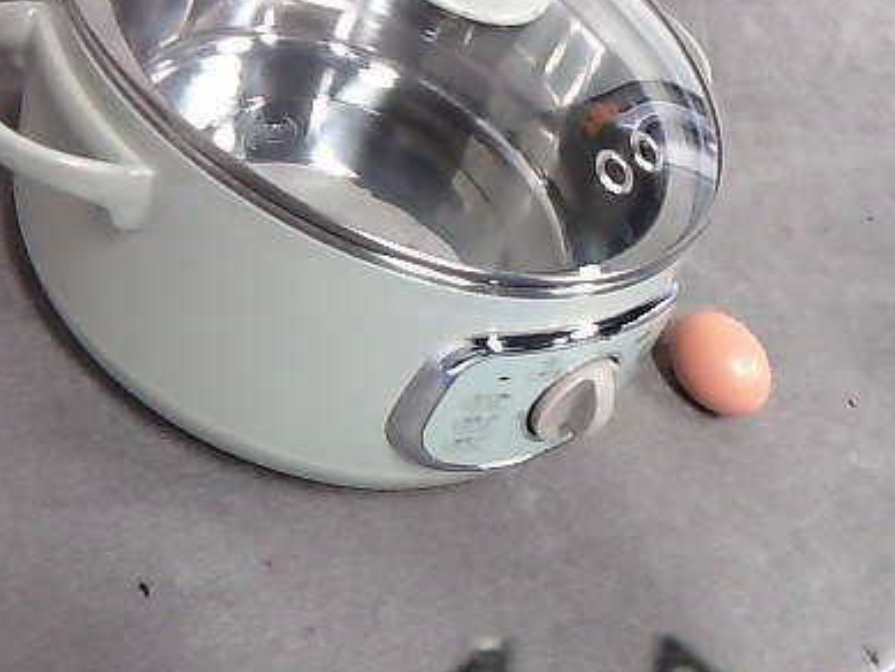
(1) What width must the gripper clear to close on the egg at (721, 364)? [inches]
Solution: 1.9 inches.
